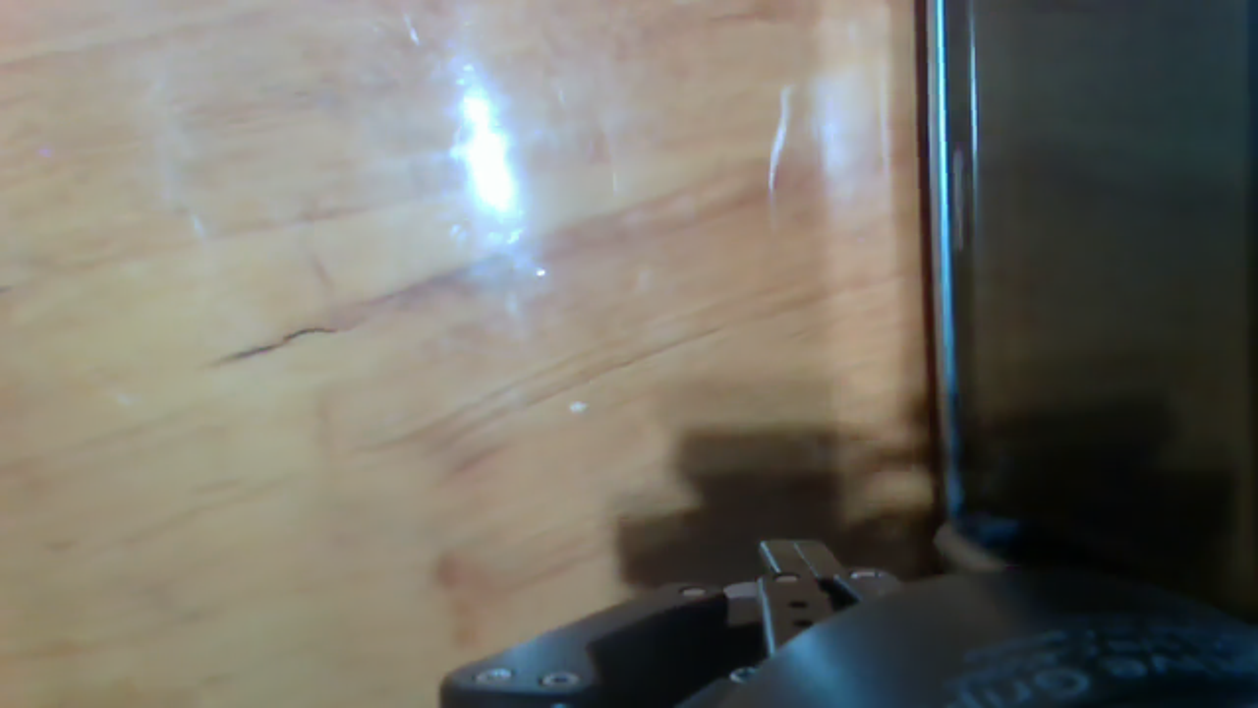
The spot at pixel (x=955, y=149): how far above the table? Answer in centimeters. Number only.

2.4

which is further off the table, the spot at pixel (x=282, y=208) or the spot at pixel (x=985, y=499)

spot at pixel (x=985, y=499)

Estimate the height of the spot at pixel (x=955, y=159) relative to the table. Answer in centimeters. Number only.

2.5

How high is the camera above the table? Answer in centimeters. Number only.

45.9

